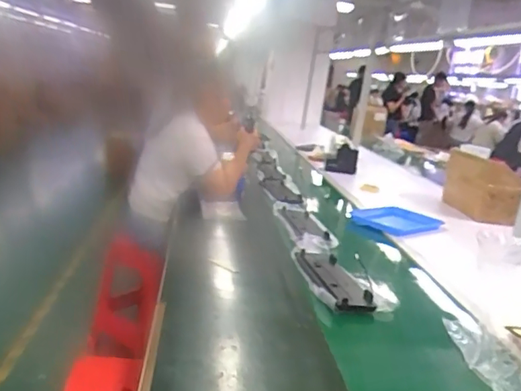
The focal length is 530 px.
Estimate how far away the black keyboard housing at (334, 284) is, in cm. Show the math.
Endpoints: (296, 248), (363, 312)
Real size: about 23.6 cm
Size in the image = sqrt((363 - 296)^2 + (312 - 248)^2) = 93 px
Distance = focal length * real size / size in the image = 530 * 23.6 / 93 = 134.5 cm
